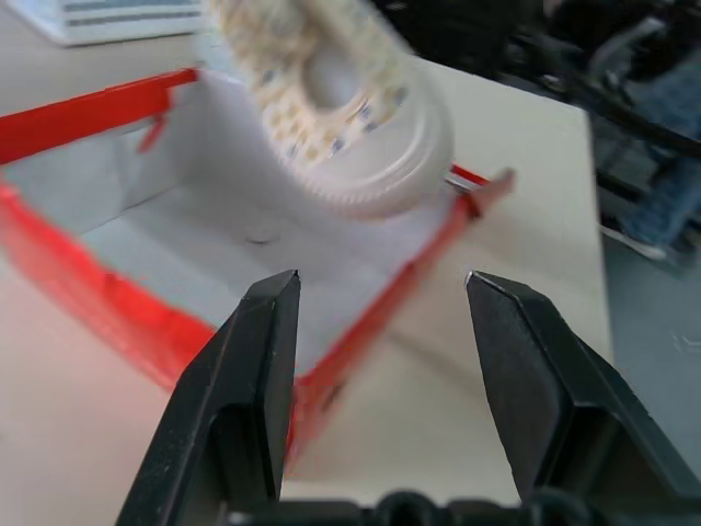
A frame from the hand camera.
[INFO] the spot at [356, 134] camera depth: 17 centimetres
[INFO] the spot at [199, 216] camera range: 27 centimetres
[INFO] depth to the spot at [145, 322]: 14 centimetres
